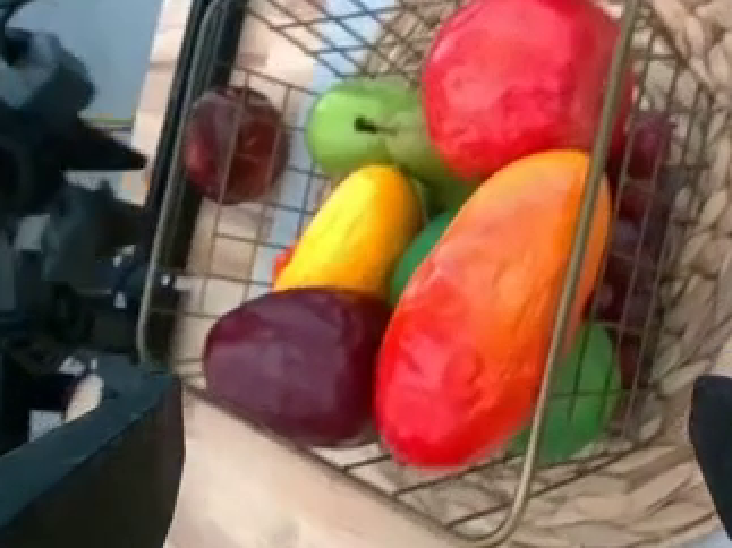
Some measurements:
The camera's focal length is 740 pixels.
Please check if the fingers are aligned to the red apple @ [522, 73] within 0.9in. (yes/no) No.
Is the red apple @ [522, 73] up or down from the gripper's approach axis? For pointing at the red apple @ [522, 73], the required vertical shift in the end effector's frame is up.
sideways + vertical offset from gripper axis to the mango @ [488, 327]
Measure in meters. The in-plane displacement from the gripper axis to the mango @ [488, 327] amounts to 0.024m to the right and 0.042m down.
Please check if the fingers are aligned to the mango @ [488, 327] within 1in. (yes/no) No.
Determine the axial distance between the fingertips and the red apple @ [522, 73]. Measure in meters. The forward distance from the fingertips along the approach axis to the red apple @ [522, 73] is 0.174m.
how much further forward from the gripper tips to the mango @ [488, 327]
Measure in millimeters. In the gripper's forward direction, the gap from the tips to the mango @ [488, 327] measures 120mm.
